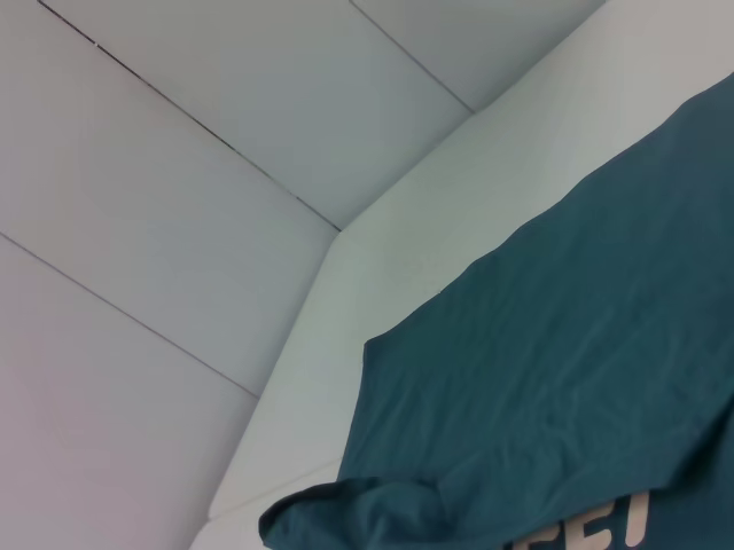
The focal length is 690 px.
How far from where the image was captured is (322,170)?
1.212 m

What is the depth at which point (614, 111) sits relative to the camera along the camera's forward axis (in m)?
0.671

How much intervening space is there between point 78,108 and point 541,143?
72.4 centimetres

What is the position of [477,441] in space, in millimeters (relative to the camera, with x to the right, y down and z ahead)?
(77, 122, 518)

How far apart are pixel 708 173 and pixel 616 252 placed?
8.1 centimetres

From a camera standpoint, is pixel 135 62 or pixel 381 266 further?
pixel 135 62

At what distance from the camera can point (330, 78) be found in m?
1.082

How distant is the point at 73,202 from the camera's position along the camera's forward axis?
3.371 ft

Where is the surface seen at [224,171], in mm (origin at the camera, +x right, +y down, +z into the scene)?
(-257, -184, 1200)

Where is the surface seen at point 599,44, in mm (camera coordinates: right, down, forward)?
(263, -273, 818)

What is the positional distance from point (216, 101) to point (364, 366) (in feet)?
1.926

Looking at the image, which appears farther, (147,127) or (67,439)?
(147,127)

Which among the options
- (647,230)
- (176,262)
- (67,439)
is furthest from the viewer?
(176,262)

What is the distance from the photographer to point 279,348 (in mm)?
1138

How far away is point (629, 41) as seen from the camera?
748mm

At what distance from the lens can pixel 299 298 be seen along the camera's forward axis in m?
1.203

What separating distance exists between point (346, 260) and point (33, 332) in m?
0.473

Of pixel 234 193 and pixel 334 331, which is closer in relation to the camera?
pixel 334 331

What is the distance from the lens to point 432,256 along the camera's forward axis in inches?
32.81

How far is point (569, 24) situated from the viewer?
0.945 m

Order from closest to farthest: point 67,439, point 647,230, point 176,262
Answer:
1. point 647,230
2. point 67,439
3. point 176,262

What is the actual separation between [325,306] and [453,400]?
20.59 inches

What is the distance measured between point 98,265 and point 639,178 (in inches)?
30.13
